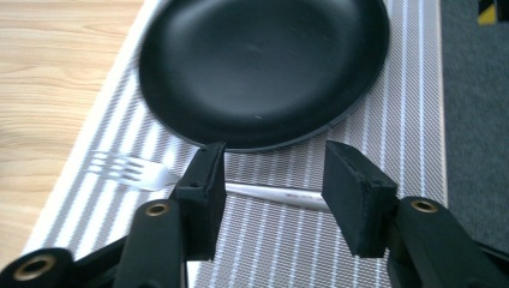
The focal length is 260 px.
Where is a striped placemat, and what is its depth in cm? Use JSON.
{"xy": [281, 246], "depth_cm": 17.6}
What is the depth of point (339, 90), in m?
0.198
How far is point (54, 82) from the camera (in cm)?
28.1
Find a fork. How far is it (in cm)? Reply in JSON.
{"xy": [143, 174], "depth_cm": 21.6}
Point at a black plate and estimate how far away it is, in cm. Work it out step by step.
Location: (258, 67)
Edges: (139, 76), (377, 76)
Apparent size = 377 - 139 = 238 px
Real size ~ 19.1 cm
Distance = focal length * real size / apparent size = 260 * 19.1 / 238 = 20.9 cm
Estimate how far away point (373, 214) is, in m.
0.073
